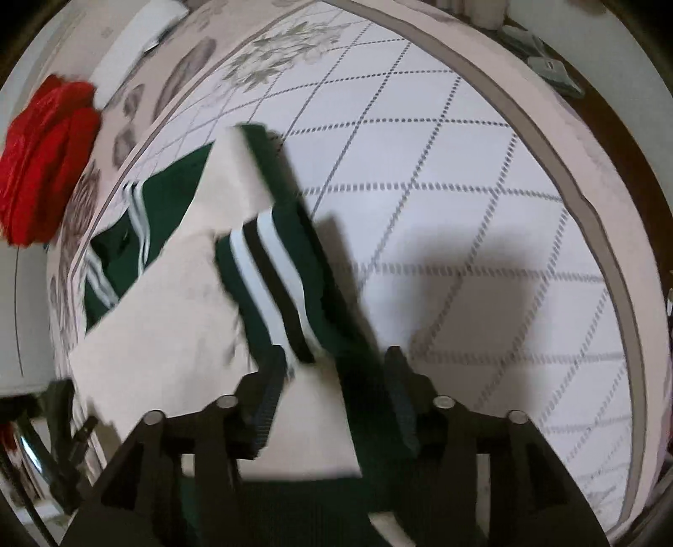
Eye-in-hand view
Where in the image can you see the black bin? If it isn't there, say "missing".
missing

Compute the depth of the jacket at (168,319) in camera coordinates. Measure in centimetres. If it isn't there, say "missing".
About 16.7 cm

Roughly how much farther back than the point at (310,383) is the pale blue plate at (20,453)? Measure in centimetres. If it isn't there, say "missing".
missing

